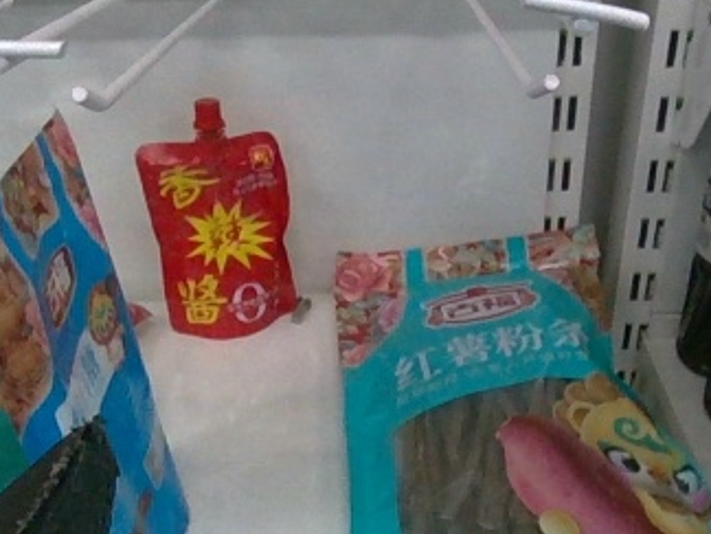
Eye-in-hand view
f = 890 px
Depth-wise, of the red sauce pouch at (x=220, y=245) and the teal noodle packet at (x=547, y=530), the nearer is the teal noodle packet.
A grasp on the red sauce pouch at (x=220, y=245) requires a jaw opening of about 0.096 metres.
The segment joining the teal noodle packet at (x=547, y=530) and the red sauce pouch at (x=220, y=245) has a length of 0.311 metres.
